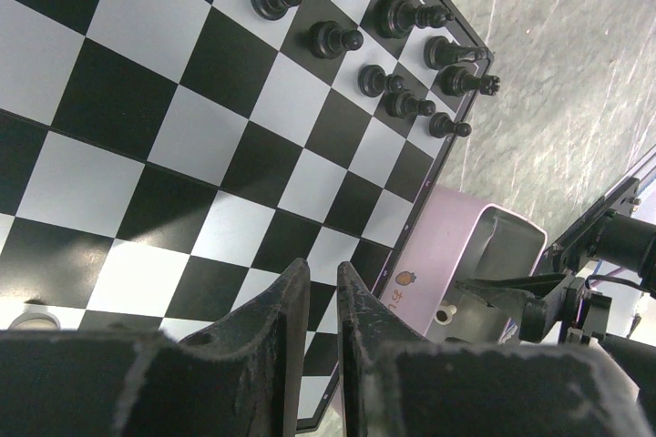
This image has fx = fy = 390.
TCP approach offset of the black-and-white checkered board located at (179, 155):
3.8 cm
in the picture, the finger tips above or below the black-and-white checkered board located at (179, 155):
below
